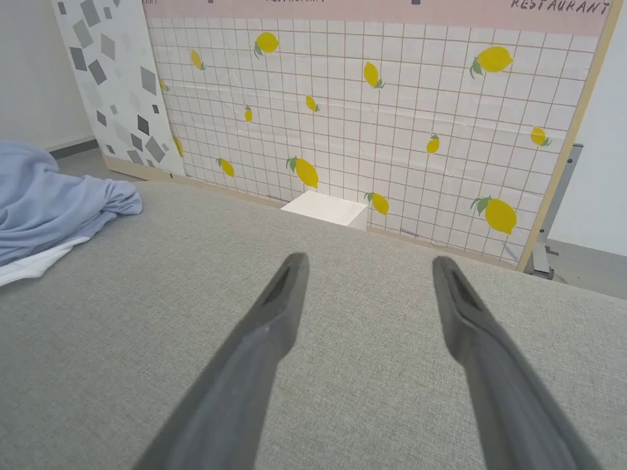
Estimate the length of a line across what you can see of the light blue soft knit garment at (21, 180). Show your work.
Physical size ≈ 12.6 cm
Edge pixels: (8, 141), (44, 249)
Apparent size = √((44 − 8)² + (249 − 141)²) = 114 px
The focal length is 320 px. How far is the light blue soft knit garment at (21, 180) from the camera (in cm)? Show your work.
Distance from the camera = focal length × physical size ÷ apparent size = 320 × 12.6 ÷ 114 = 35.4 cm
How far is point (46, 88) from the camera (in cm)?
150.4
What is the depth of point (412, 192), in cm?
91.8
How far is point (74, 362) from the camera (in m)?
0.248
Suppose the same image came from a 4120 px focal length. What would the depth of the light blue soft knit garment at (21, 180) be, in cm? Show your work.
Distance from the camera = focal length × physical size ÷ apparent size = 4120 × 12.6 ÷ 114 = 455.4 cm
